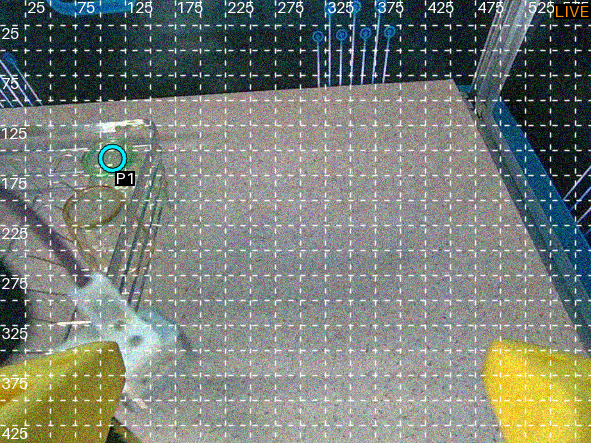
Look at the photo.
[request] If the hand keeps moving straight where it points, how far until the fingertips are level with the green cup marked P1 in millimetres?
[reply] 305
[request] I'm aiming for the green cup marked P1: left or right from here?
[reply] left
